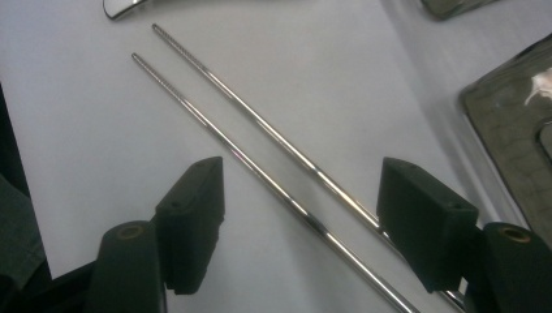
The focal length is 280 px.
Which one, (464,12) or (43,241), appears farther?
(464,12)

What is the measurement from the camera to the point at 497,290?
5.2cm

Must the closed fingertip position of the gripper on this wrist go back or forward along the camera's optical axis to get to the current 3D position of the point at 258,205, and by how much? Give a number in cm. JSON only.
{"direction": "forward", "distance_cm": 3.9}

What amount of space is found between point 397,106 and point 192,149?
12.1 cm

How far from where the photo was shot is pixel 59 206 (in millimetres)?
146

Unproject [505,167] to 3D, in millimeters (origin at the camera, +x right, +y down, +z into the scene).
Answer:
(126, 6, 154)

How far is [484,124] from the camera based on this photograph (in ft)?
0.511

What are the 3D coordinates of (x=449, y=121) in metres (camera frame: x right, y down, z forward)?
(0.103, -0.021, 0.167)

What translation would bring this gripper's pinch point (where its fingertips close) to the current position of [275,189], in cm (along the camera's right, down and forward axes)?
(-0.9, 1.1, 4.1)

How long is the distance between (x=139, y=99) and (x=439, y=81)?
17.7 centimetres

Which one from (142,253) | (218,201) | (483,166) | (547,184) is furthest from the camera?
(483,166)

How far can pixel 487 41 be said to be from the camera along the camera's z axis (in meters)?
0.178

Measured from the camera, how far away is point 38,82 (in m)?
0.157

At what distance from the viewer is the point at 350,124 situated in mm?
163

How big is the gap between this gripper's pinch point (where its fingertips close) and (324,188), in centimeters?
4.8

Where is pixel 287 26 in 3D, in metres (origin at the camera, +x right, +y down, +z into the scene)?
(0.007, -0.079, 0.172)

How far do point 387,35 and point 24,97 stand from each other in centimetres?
21.3

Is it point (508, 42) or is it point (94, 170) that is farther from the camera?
point (508, 42)

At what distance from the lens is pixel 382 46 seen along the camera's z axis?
0.173 m

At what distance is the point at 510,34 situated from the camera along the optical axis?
18.0 centimetres

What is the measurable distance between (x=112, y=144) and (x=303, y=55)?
0.120 m

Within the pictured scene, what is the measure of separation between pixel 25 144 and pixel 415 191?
188mm

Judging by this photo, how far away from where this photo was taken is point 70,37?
0.163m

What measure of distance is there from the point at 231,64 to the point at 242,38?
18 mm

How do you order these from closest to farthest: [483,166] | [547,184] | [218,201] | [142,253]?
1. [142,253]
2. [218,201]
3. [547,184]
4. [483,166]

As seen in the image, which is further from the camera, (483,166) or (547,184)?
(483,166)

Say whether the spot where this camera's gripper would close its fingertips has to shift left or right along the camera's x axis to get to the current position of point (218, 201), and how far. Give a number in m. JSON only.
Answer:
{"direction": "left", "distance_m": 0.028}
